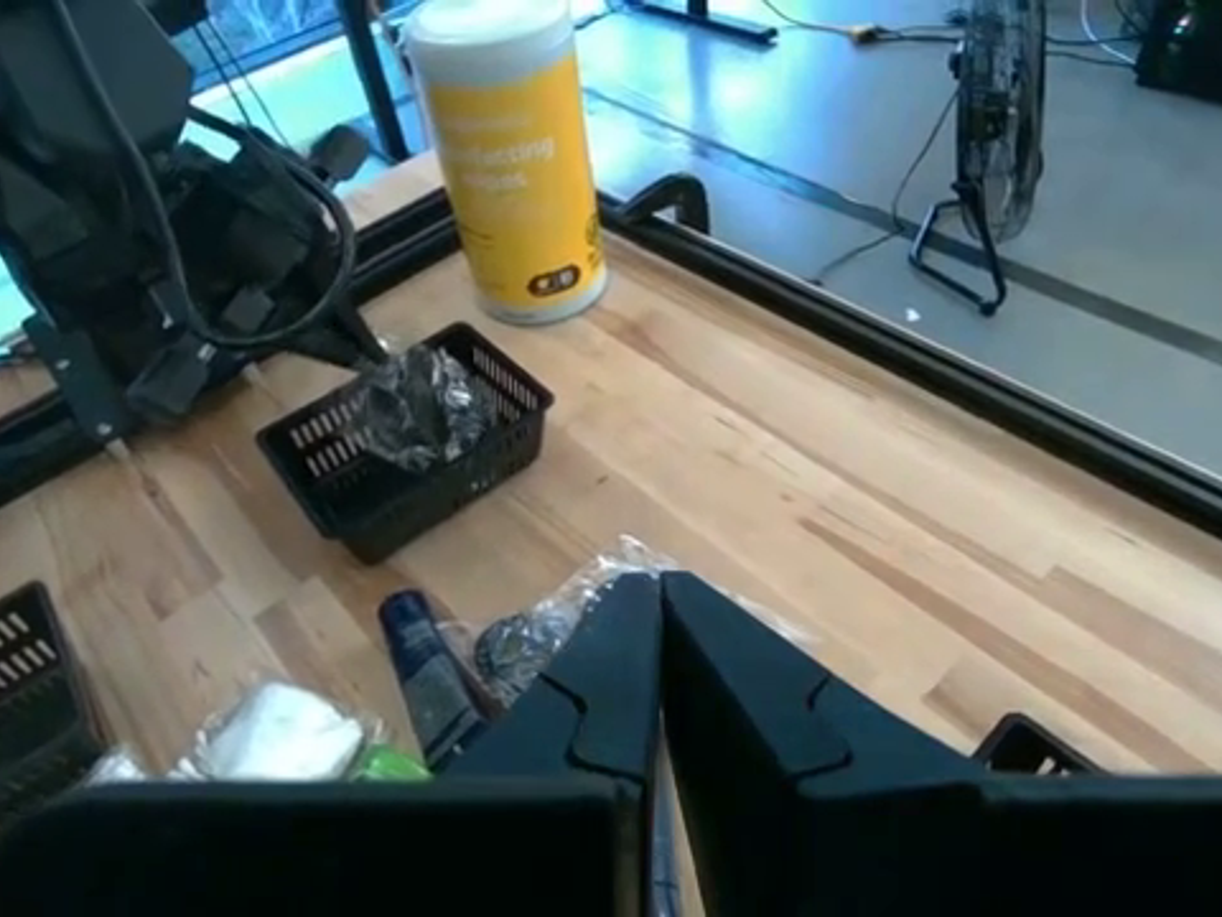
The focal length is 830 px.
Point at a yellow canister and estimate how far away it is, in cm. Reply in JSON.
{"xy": [490, 47], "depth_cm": 49.1}
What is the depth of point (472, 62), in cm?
49.6
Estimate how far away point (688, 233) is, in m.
0.669
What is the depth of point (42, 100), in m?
0.298
